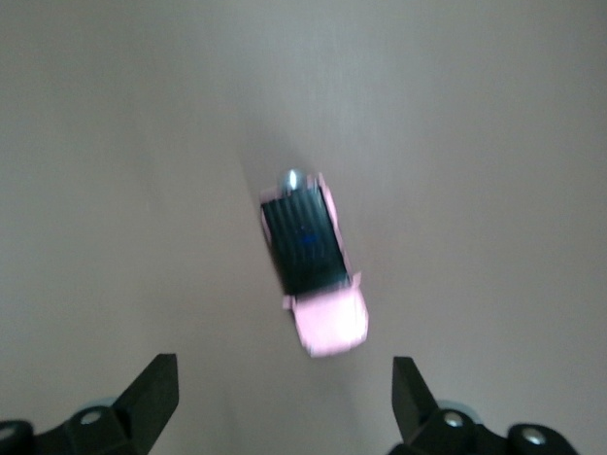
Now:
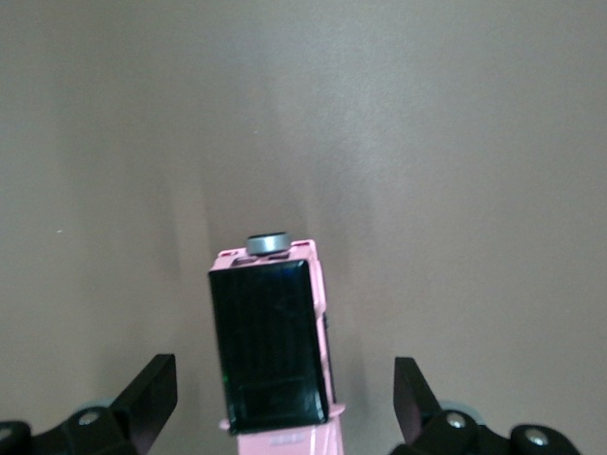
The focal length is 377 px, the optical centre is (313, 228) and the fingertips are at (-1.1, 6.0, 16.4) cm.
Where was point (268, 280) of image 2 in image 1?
[298, 201]
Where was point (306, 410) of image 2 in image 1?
[335, 279]
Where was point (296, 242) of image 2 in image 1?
[310, 175]
